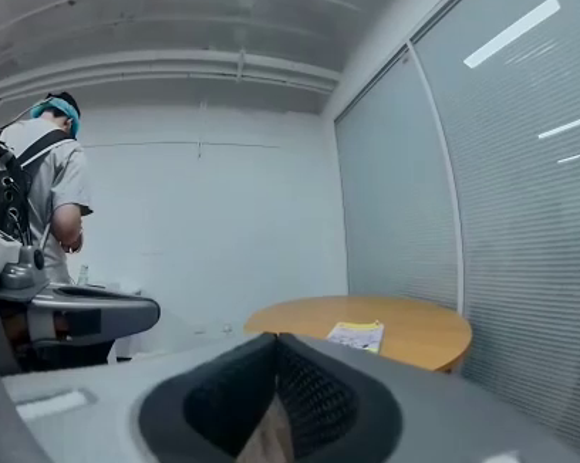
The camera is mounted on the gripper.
the spot at (226,227) camera range ... 6.4 ft
sensor-to-spot at (387,51) distance ... 4.3 ft
distance the spot at (120,129) to the spot at (250,88) ... 5.1 ft
farther item, the spot at (120,129) vs the spot at (86,276) ... the spot at (120,129)
deeper of the spot at (451,71) and the spot at (250,88) ... the spot at (250,88)
lens-to-spot at (297,206) distance ... 7.2 ft
measured distance the spot at (226,227) to the spot at (451,71) ... 6.7 ft
